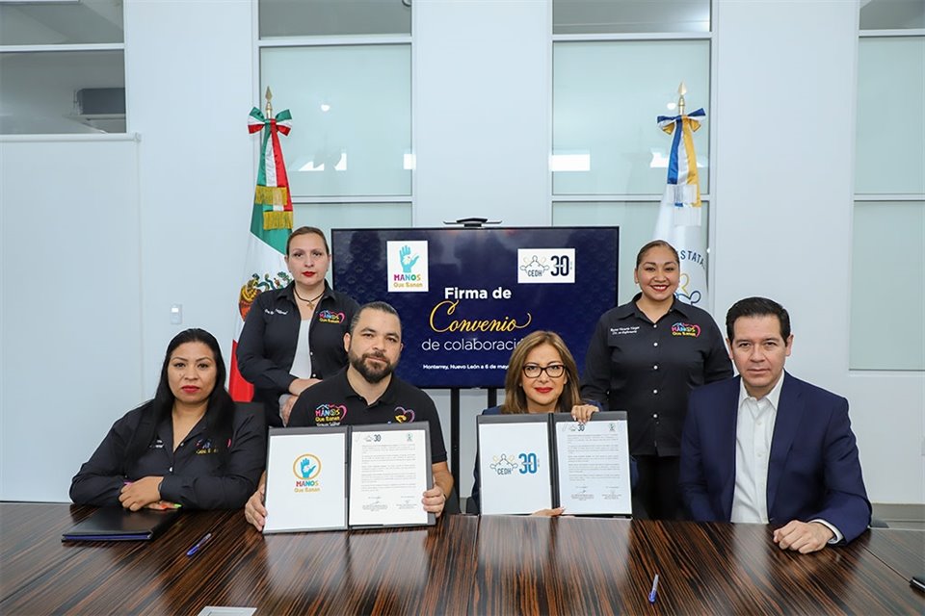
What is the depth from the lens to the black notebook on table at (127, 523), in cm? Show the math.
Opposite edges: (62, 541), (178, 510)
Actual size across the view ≈ 31.9 cm
Apparent size = √((178 − 62)² + (541 − 510)²) = 120 px
Focal length ≈ 650 px
Depth = focal length × actual size / apparent size = 650 × 31.9 / 120 = 172.8 cm
